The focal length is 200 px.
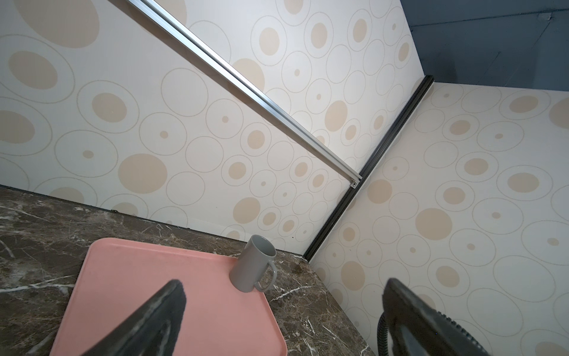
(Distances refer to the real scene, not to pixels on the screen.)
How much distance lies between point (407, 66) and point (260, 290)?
0.930 meters

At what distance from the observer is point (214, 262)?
1.758 ft

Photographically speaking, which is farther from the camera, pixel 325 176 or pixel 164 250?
pixel 325 176

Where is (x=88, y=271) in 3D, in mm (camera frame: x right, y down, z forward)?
(-328, 148, 336)

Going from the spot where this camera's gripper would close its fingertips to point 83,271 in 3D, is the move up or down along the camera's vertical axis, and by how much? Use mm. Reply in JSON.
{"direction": "down", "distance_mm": 92}

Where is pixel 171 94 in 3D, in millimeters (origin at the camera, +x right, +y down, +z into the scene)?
(-265, -187, 476)

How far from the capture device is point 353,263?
83.8 centimetres

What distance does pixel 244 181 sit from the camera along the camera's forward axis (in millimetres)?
672

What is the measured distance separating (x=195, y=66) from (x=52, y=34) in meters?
0.236

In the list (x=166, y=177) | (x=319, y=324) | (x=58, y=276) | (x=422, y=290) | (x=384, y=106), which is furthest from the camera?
(x=384, y=106)

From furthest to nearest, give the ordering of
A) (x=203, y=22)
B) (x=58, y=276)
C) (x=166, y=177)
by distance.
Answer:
1. (x=166, y=177)
2. (x=203, y=22)
3. (x=58, y=276)

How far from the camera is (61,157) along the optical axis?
0.427 meters

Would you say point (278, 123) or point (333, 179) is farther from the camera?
point (333, 179)

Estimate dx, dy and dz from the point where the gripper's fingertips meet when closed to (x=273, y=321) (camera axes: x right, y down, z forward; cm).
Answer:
(-2.1, 27.1, 38.3)

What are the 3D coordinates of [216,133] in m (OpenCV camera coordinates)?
(-0.186, -0.117, 0.565)

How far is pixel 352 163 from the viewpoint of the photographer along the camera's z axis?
2.894 ft

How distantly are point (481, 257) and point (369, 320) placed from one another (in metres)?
0.406

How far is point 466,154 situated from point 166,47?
95.6 cm

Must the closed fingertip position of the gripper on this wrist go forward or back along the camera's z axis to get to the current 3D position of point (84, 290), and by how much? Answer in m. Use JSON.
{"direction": "forward", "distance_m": 0.216}

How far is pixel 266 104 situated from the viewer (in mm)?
556

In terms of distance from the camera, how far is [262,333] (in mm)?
438

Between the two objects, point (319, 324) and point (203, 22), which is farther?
point (319, 324)

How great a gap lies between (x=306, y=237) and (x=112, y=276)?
28.91 inches

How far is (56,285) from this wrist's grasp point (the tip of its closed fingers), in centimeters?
40.8

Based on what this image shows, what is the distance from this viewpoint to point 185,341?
1.101 ft

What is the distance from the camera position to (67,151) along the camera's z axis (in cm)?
42.8

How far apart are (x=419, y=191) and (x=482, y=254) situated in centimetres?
24.7
